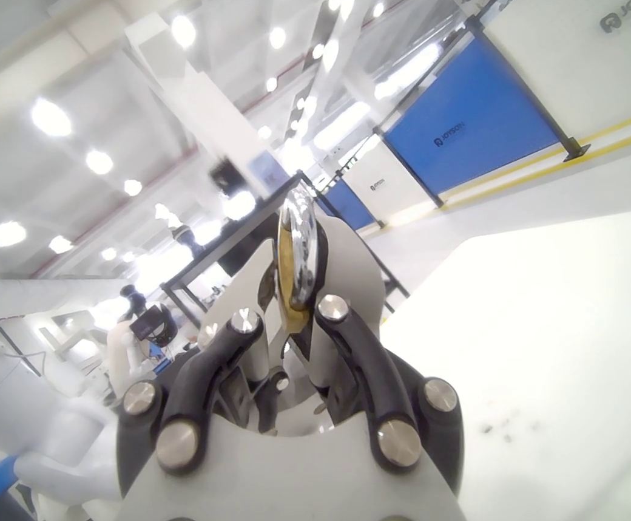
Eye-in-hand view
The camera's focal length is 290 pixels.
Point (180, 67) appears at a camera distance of 8 feet.
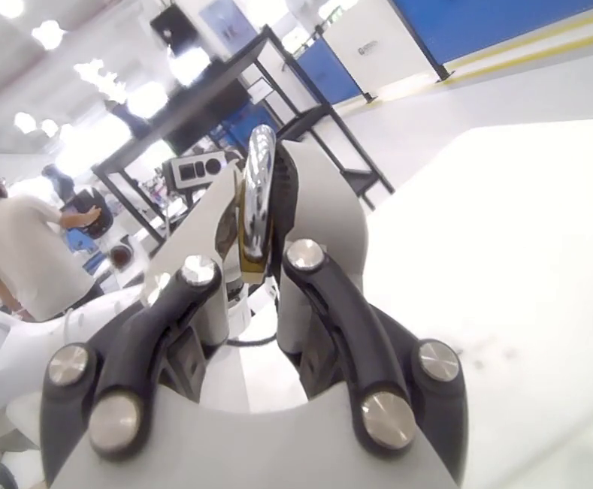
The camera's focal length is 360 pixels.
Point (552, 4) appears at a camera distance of 6 feet.
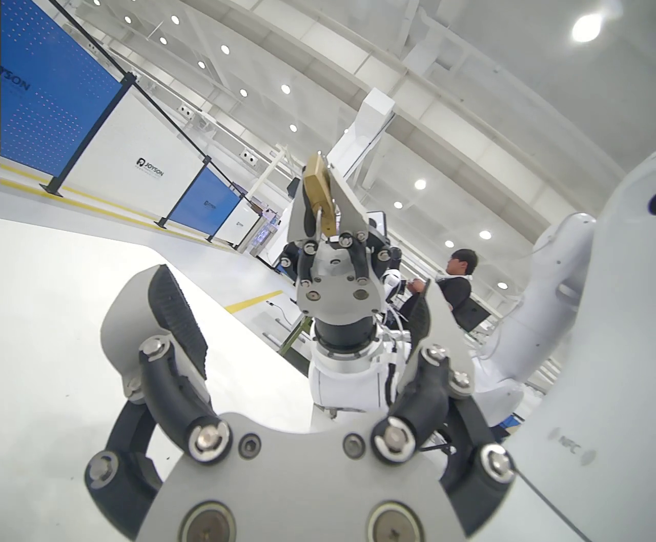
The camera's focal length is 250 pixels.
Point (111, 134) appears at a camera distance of 7 feet.
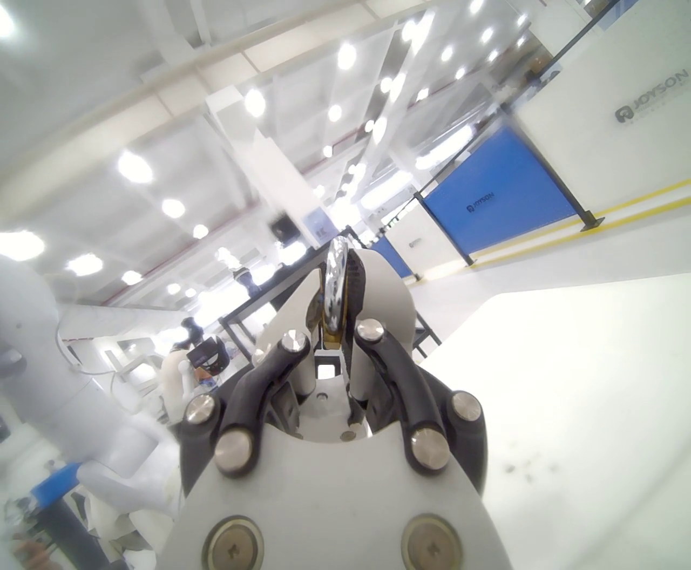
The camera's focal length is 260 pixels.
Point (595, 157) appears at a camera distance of 5 feet.
